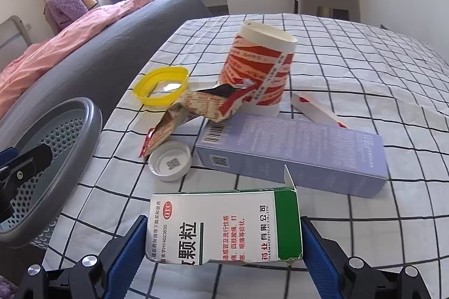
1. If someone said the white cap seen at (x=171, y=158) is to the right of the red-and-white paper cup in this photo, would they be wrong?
yes
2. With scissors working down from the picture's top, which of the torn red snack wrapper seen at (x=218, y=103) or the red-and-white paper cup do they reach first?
the red-and-white paper cup
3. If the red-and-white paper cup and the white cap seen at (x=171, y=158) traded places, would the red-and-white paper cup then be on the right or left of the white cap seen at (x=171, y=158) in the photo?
left
